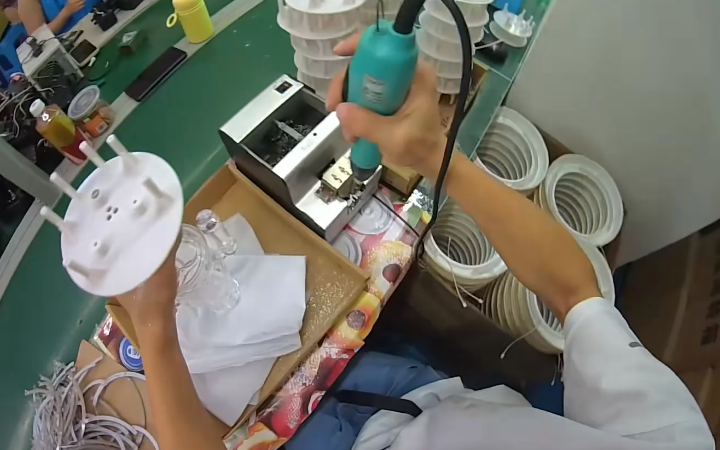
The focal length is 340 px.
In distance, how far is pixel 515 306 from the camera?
1.834 feet

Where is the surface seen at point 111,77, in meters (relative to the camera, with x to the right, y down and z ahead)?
(-0.625, -0.381, 0.624)

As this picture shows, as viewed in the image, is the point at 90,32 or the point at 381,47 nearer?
the point at 381,47

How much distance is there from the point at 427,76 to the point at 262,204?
0.361 meters

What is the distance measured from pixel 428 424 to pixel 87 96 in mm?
858

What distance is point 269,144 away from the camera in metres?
0.443

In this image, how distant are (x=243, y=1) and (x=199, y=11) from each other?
6.25 inches

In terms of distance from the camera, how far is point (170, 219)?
18.4 centimetres

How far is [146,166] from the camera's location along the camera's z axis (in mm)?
198

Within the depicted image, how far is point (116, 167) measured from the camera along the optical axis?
19.4 cm

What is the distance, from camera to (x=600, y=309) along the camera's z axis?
0.245 meters

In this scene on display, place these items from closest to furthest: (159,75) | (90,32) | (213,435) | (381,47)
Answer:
(381,47) < (213,435) < (159,75) < (90,32)

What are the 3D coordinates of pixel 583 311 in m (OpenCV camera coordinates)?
(0.215, 0.082, 0.262)

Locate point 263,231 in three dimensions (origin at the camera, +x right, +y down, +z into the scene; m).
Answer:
(-0.148, 0.010, 0.502)

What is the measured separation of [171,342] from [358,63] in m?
0.263

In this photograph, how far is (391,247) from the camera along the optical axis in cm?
50.6

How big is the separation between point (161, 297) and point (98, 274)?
0.067m

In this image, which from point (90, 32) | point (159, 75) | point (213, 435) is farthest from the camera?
point (90, 32)

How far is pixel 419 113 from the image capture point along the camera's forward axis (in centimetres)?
23.3

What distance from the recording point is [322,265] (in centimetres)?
48.3

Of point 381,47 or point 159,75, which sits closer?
point 381,47

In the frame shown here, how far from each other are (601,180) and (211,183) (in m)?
0.830

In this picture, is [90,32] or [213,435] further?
[90,32]
